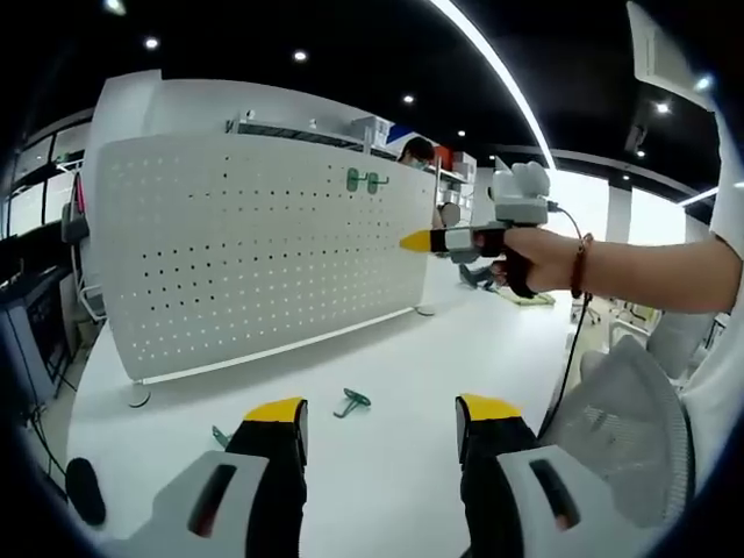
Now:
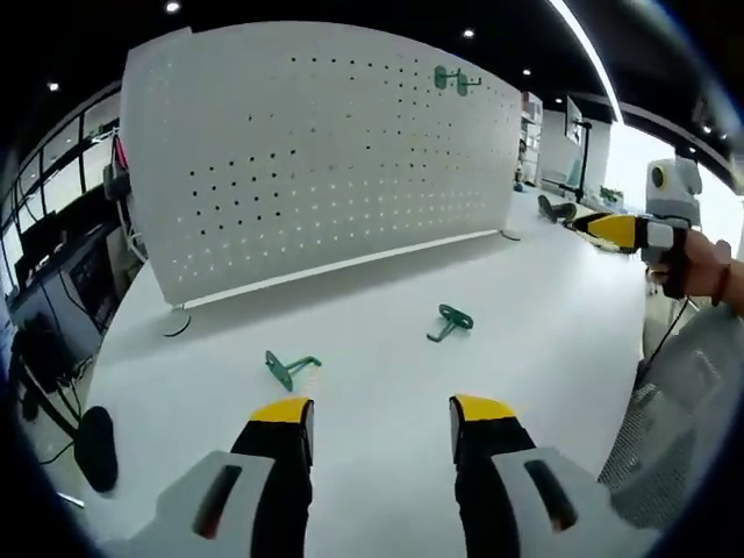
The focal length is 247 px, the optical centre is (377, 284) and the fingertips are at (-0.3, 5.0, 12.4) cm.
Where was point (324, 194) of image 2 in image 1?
[253, 282]
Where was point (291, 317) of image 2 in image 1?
[230, 398]
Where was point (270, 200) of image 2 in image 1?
[207, 284]
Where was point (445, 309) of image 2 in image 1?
[348, 392]
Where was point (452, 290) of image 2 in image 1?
[361, 373]
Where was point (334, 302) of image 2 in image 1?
[263, 385]
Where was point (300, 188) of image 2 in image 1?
[233, 276]
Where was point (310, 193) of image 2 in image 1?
[241, 280]
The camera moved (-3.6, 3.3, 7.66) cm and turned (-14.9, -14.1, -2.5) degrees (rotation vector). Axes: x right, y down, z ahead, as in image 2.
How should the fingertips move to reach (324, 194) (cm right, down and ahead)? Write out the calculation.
In image 1: (253, 282)
Lens distortion: too large to triangulate
Depth by eye ≈ 31.1 cm
Right of the camera ≈ -7.1 cm
Down from the camera ≈ -12.1 cm
From the fingertips = (right, down, depth) − fingertips = (-7.1, -12.1, 31.1) − (-0.3, 5.0, 12.4) = (-6.8, -17.1, 18.7) cm
Would closing now pinch that exact spot? no
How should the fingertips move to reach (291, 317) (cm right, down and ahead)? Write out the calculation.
In image 1: (230, 398)
Lens distortion: too large to triangulate
Depth by eye ≈ 27.7 cm
Right of the camera ≈ -10.3 cm
Down from the camera ≈ 3.9 cm
From the fingertips = (right, down, depth) − fingertips = (-10.3, 3.9, 27.7) − (-0.3, 5.0, 12.4) = (-10.0, -1.1, 15.3) cm
Would closing now pinch that exact spot? no
